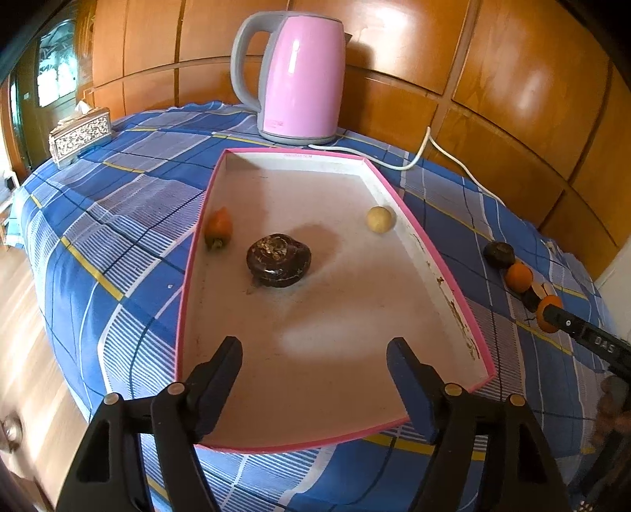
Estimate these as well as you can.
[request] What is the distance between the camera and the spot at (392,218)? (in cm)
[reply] The spot at (392,218) is at a depth of 22.7 centimeters.
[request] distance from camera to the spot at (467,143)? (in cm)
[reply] Measured from the camera, the spot at (467,143) is 39.2 centimeters away.
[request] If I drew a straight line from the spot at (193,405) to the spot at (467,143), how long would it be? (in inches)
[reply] The spot at (193,405) and the spot at (467,143) sit about 23.5 inches from each other.
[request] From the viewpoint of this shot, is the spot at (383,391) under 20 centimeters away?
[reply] yes
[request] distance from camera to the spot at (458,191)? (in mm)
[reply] The distance between the lens and the spot at (458,191) is 382 millimeters.
